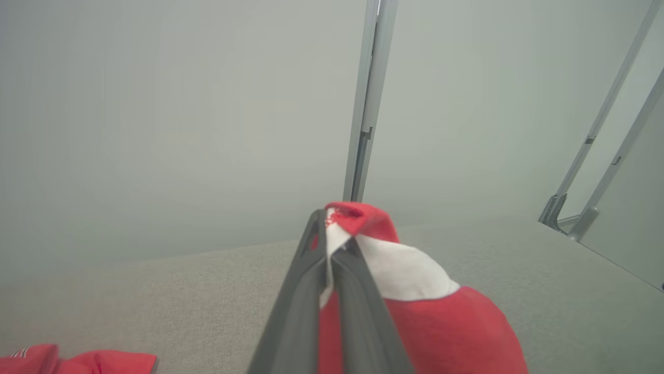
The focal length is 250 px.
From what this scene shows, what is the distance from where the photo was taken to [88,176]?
0.502 meters

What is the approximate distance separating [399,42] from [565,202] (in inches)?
43.92

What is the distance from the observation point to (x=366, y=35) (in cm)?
58.1

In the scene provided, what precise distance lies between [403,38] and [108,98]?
0.645 m

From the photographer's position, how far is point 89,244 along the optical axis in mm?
560

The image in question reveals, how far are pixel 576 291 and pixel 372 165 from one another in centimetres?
51.6

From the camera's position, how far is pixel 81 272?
345mm

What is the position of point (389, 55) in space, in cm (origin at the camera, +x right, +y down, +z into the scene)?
(13.8, -35.2, 62.0)

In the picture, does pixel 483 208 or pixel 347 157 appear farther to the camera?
pixel 483 208

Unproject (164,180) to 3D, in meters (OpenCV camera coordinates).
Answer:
(-0.375, -0.042, 0.561)

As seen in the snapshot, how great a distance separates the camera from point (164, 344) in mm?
261

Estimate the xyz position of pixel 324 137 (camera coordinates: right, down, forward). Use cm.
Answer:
(-2.0, -15.8, 65.6)

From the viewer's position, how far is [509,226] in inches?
23.54

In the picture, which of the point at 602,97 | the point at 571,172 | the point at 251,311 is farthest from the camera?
the point at 571,172

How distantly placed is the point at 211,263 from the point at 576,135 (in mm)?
1353

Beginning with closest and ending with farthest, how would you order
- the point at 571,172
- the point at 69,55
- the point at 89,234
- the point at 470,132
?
the point at 69,55 < the point at 89,234 < the point at 470,132 < the point at 571,172

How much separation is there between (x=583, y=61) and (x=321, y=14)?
92.5cm

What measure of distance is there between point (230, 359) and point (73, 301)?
0.736ft

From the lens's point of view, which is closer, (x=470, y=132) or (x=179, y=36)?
(x=179, y=36)

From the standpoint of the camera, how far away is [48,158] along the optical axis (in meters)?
0.461

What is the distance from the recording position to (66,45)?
1.322 ft

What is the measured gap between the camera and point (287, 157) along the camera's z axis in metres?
0.643

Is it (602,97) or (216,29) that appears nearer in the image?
(216,29)
